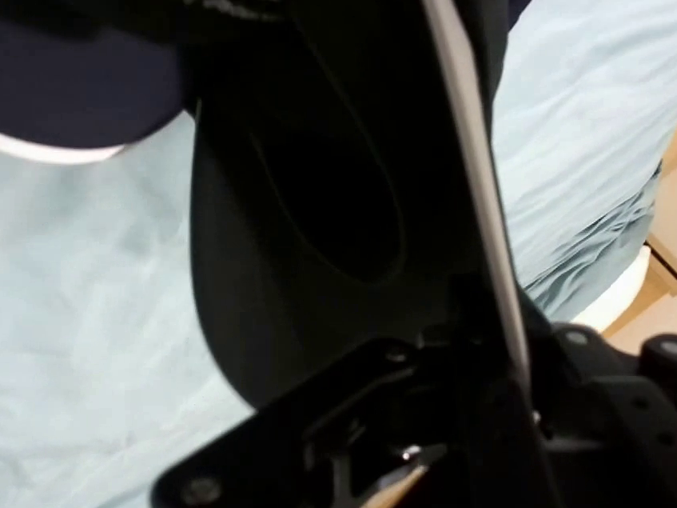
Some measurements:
> What is the distance between the camera and the navy cap at (69,87), in inches?
8
> Depth to the surface at (540,130), please. (in inches)
20
> How distant is the surface at (121,199) from the navy cap at (69,87), in inches?
3
> What is the direct line distance between the surface at (586,284) and the surface at (671,462), in inches?
44
> How far from the camera would you say the surface at (121,199) is, in inches?
11
> What's the range from the camera to the surface at (586,284), in inches?
44
